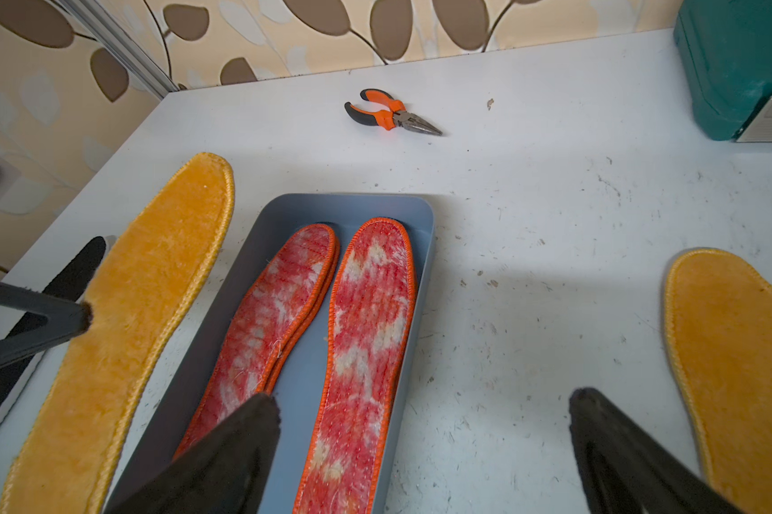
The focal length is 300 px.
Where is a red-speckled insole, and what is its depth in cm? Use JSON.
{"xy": [371, 309], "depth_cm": 24.8}
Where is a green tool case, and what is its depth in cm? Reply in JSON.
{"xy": [756, 28], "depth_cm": 25.7}
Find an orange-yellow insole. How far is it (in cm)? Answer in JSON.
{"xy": [759, 388], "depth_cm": 17.8}
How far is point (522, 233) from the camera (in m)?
0.274
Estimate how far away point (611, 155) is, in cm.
29.3
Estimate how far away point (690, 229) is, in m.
0.240
